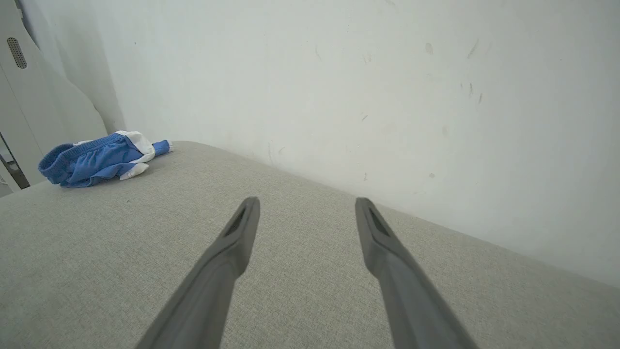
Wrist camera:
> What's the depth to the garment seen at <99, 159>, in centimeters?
The garment seen at <99, 159> sits about 38.7 centimeters away.
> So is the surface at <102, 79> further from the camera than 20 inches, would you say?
Yes
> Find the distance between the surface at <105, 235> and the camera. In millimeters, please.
It's about 292 millimeters away.
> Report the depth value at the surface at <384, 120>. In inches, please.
Maybe 18.1 inches.
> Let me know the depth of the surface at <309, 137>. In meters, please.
Depth: 0.563 meters.
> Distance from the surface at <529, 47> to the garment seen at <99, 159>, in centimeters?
approx 68.1 centimeters
